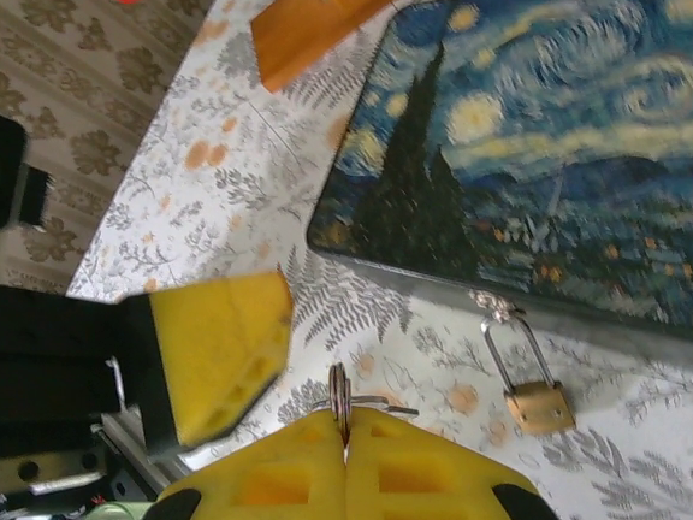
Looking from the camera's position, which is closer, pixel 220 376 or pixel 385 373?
pixel 220 376

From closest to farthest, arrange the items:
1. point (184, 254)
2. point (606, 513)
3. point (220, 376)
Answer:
point (220, 376), point (606, 513), point (184, 254)

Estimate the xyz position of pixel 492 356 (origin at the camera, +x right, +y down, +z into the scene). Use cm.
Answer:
(8.8, 5.8, 28.4)

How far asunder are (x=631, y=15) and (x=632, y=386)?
182 millimetres

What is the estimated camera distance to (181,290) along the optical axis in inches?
6.47

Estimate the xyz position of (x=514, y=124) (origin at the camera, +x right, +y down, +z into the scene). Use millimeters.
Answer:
(84, -67, 234)

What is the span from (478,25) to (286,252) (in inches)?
9.17

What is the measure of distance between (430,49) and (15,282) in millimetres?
641

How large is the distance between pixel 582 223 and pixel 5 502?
0.227 m

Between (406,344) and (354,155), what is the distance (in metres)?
0.131

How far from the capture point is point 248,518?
0.194 ft

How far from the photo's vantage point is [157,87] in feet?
2.347

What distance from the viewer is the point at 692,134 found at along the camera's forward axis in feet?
0.615

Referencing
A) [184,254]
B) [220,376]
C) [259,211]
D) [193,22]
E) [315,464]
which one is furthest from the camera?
[193,22]

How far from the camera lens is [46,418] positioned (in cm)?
14.2

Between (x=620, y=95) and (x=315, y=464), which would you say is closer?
(x=315, y=464)

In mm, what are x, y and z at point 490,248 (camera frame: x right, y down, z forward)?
(67, -5, 219)

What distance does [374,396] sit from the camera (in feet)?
1.047

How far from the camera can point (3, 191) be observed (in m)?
0.158

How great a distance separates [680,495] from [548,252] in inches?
5.19

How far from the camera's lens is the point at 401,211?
0.835 feet

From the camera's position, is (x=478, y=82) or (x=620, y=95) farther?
(x=478, y=82)

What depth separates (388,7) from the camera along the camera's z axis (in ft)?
1.474
